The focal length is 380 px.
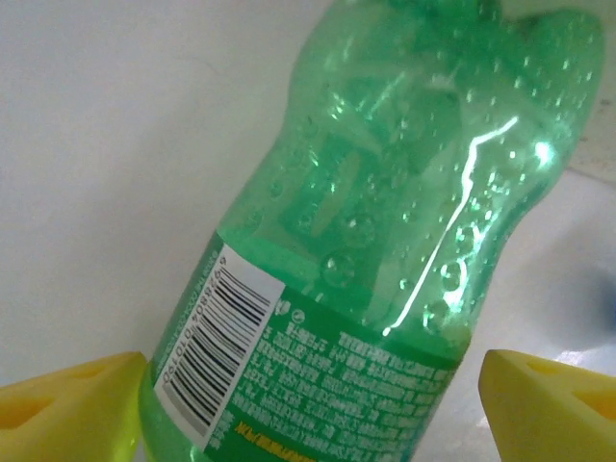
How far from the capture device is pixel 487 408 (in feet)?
0.300

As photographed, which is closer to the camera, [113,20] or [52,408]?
[52,408]

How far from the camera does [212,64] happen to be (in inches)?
4.66

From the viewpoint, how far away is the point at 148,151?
0.379ft

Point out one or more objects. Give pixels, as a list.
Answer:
- green bottle (385,241)

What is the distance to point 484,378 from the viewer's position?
3.64 inches

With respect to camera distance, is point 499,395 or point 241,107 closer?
point 499,395

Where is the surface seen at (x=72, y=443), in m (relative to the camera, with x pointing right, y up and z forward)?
(-0.042, -0.038, 0.066)

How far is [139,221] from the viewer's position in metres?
0.114

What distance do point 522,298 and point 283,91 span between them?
10.1 cm

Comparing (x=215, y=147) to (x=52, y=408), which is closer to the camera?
(x=52, y=408)

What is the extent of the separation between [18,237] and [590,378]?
14.9 cm

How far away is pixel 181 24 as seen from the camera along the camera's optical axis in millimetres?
119

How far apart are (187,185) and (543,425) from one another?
0.106m

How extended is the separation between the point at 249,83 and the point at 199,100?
1.7 centimetres

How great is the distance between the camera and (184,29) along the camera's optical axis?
0.119 m

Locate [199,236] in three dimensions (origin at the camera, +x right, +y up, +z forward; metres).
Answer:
(-0.033, -0.002, 0.115)

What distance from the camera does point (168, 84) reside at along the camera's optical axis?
4.61 inches
